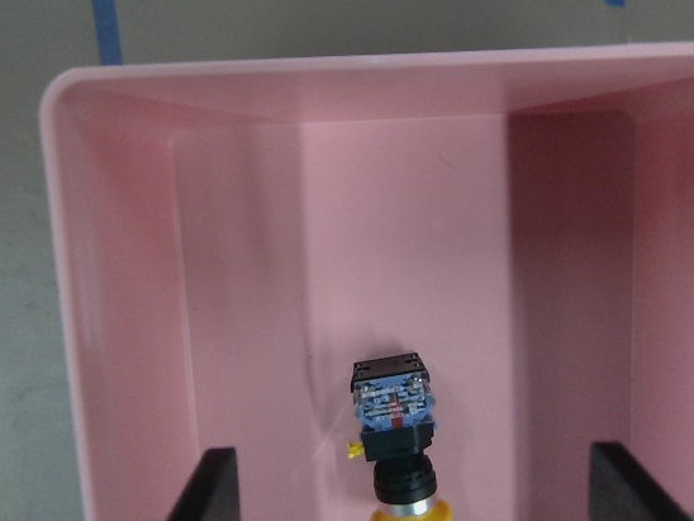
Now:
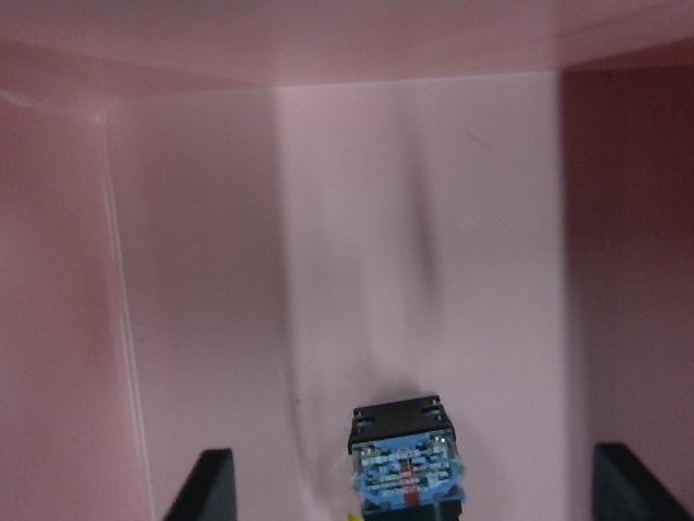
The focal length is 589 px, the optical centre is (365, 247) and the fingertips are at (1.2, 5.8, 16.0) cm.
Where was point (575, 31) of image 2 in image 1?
[518, 92]
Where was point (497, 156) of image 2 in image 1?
[461, 175]
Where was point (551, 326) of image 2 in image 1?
[501, 300]
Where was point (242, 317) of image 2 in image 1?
[271, 294]
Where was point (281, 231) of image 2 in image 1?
[302, 230]
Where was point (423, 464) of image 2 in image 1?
[406, 397]
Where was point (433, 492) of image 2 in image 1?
[413, 418]
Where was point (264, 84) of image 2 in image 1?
[292, 121]
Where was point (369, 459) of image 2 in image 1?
[366, 393]
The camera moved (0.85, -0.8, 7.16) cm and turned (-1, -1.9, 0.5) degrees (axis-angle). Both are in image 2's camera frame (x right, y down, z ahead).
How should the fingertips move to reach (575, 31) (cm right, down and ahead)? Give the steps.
Same point in image 1: (518, 92)
Lens distortion: small
With the camera's turn undone = (518, 92) rotated by (1, 1.9, -0.5) degrees = (538, 78)
Shift in y = 78 - 31 = 47 px
Pixels from centre = 78 - 247 = -169 px
Depth = (focal length × move down - pixels from centre × move ahead) / shift = (589 × (-0.8) - (-169) × 7.16) / 47 = (-471.2 - (-1210.04)) / 47 = 738.84 / 47 = 15.7 cm
Right of the camera = (x - centre x) × depth / focal length = (575 - 365) × 15.7 / 589 = 5.6 cm
Down from the camera = (y - centre y) × depth / focal length = (31 - 247) × 15.7 / 589 = -5.8 cm
From the fingertips = (right, down, depth) - fingertips = (5.6, -5.8, 15.7) - (1.2, 5.8, 16.0) = (4.4, -11.6, -0.3) cm
Would the fingertips close on that exact spot? no
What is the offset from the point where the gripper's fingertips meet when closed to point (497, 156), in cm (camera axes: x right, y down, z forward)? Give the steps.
Same point in image 1: (461, 175)
Lens distortion: small
With the camera's turn undone = (461, 175) rotated by (1, 1.9, -0.5) degrees = (481, 163)
Shift in x = 481 - 497 = -16 px
Pixels from centre = 481 - 365 = 116 px
Depth = (focal length × move right - pixels from centre × move ahead) / shift = (589 × 0.85 - 116 × 7.16) / (-16) = (500.65 - 830.56) / (-16) = -329.91 / (-16) = 20.6 cm
Right of the camera = (x - centre x) × depth / focal length = (497 - 365) × 20.6 / 589 = 4.6 cm
Down from the camera = (y - centre y) × depth / focal length = (156 - 247) × 20.6 / 589 = -3.2 cm
From the fingertips = (right, down, depth) - fingertips = (4.6, -3.2, 20.6) - (1.2, 5.8, 16.0) = (3.4, -9.0, 4.6) cm
Would the fingertips close on that exact spot? no
